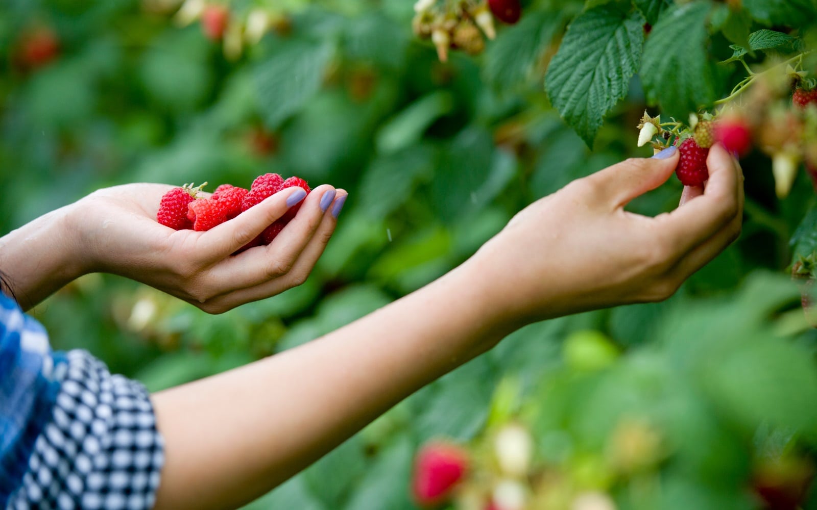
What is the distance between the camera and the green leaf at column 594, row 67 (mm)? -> 607 millimetres from the camera.
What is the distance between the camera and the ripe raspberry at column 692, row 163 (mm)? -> 569 millimetres from the camera.
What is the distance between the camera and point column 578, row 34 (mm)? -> 620 millimetres from the camera.
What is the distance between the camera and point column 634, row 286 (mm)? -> 549 millimetres from the camera.
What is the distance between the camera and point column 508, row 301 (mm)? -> 538 millimetres from the camera.
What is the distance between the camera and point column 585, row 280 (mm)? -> 541 millimetres from the camera.
